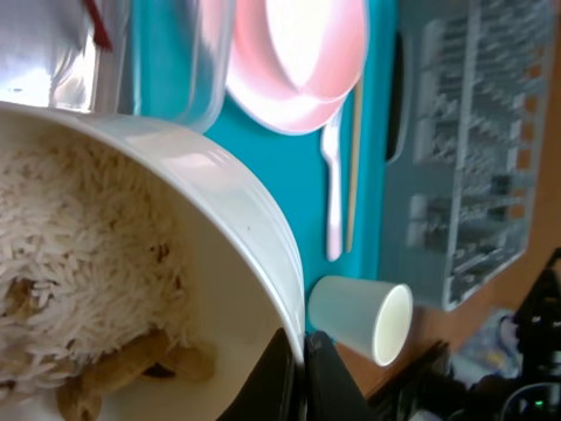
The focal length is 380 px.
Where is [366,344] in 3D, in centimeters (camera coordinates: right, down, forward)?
(7.6, 11.9, 33.2)

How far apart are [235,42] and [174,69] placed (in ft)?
0.161

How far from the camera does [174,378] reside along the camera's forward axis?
0.455 feet

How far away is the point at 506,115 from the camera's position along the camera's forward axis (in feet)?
1.993

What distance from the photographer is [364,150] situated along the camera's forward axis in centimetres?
43.1

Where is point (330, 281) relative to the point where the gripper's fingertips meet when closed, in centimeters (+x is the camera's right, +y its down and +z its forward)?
(4.7, 3.8, 29.1)

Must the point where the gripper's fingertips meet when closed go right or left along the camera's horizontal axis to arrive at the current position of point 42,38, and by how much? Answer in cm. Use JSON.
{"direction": "left", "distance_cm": 12.3}

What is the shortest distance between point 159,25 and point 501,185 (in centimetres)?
68.6

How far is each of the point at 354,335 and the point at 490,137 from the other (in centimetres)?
44.2

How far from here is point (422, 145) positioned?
41.7cm

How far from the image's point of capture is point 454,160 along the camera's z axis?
39.8 cm

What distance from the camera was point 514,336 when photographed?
498 mm

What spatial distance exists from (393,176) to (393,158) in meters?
0.020

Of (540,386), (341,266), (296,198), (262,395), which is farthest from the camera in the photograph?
(540,386)

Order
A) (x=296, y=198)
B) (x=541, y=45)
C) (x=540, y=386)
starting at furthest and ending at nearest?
1. (x=541, y=45)
2. (x=540, y=386)
3. (x=296, y=198)

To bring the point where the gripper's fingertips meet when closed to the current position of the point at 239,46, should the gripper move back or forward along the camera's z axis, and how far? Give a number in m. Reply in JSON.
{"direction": "forward", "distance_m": 0.175}

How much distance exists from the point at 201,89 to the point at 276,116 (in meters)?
0.069

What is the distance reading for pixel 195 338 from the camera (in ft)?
0.453

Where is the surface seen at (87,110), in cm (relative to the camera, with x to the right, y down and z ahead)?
(-10.6, -5.5, 21.3)

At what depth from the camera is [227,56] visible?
0.852 feet

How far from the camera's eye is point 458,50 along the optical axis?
1.280ft

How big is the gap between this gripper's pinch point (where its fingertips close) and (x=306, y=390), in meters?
0.017

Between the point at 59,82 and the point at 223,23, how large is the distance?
0.364ft

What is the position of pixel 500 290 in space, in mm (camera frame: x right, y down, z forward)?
(618, 225, 1025)

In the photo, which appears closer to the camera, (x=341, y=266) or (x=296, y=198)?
(x=296, y=198)

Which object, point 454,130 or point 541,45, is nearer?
point 454,130

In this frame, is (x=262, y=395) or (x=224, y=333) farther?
(x=224, y=333)
